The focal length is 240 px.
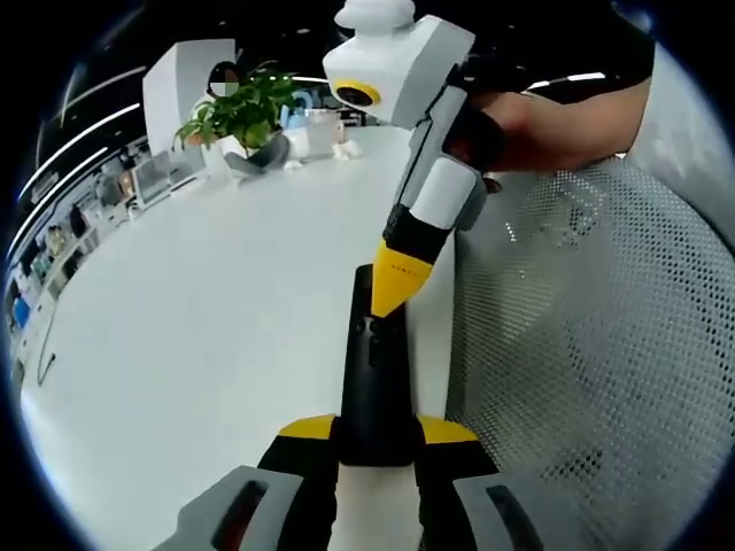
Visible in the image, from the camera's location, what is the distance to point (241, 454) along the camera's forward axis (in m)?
0.101

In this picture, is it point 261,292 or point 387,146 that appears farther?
point 387,146

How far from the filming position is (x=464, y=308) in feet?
0.667

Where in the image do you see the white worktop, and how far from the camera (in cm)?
[207, 310], 18.1 cm

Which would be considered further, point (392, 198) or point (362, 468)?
point (392, 198)

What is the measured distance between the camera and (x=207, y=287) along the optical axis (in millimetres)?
203

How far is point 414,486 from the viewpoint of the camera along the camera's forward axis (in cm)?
9.5

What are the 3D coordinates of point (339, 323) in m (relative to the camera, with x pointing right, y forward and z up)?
(-0.030, 0.173, -0.020)

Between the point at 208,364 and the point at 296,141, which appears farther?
the point at 296,141

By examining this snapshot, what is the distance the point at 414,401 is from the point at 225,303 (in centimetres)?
17.8

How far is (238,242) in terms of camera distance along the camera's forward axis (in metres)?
0.261

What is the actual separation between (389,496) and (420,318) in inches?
4.77

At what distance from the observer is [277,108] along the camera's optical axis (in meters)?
0.447

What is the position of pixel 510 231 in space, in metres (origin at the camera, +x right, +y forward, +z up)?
(0.113, 0.185, 0.056)

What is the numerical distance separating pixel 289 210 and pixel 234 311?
0.191 meters

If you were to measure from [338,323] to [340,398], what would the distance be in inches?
2.30

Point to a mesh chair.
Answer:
[586,344]

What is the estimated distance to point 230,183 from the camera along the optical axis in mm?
487

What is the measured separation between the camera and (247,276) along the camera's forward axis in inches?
8.42
